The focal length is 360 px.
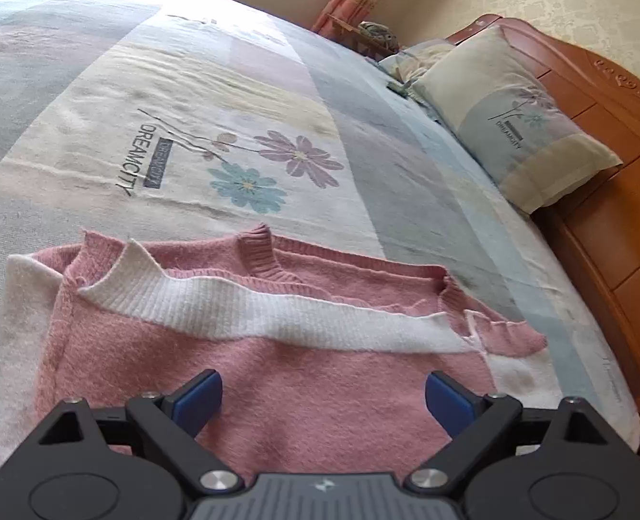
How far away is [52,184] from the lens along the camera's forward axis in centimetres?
19.8

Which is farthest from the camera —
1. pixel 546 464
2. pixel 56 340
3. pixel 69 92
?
pixel 69 92

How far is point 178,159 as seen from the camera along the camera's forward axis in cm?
28.6

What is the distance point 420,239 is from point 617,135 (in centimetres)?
96.0

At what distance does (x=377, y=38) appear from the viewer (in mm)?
1549

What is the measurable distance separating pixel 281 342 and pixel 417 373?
0.099 metres

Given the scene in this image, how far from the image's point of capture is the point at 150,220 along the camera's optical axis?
227 mm

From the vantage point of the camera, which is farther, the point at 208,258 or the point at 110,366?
the point at 208,258

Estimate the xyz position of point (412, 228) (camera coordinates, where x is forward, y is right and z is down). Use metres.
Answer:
(0.426, 0.111, -0.039)

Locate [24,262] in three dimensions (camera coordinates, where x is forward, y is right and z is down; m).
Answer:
(0.131, -0.144, -0.003)

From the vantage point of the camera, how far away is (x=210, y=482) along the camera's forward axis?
0.061 meters

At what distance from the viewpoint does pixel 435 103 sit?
41.81 inches

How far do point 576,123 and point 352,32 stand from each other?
1.205 metres

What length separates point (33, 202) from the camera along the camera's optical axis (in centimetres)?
18.1

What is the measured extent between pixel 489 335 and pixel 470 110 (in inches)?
33.33

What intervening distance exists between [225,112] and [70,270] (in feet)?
1.001

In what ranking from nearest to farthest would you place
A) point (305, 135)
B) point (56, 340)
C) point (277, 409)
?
1. point (56, 340)
2. point (277, 409)
3. point (305, 135)

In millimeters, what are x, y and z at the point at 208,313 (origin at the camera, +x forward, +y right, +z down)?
(176, -57, 26)

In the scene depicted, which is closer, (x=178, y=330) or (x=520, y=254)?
(x=178, y=330)

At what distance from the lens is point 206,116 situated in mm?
358

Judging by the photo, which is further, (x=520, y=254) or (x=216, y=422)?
(x=520, y=254)

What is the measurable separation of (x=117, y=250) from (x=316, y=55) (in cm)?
90.4

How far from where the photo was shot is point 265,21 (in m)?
0.971
